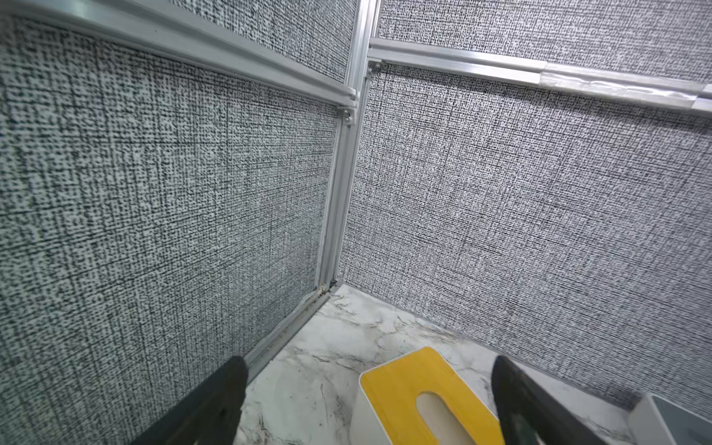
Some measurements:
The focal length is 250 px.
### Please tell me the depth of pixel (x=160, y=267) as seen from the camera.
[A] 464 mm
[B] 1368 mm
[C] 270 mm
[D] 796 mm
[C]

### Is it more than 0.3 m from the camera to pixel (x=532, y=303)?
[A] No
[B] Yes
[B]

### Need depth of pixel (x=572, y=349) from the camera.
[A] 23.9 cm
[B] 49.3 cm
[B]

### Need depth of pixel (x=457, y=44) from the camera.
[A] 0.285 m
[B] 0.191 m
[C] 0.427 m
[C]

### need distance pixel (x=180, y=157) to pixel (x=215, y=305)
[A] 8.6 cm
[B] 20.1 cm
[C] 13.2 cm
[B]

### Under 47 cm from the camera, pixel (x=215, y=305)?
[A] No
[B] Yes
[B]

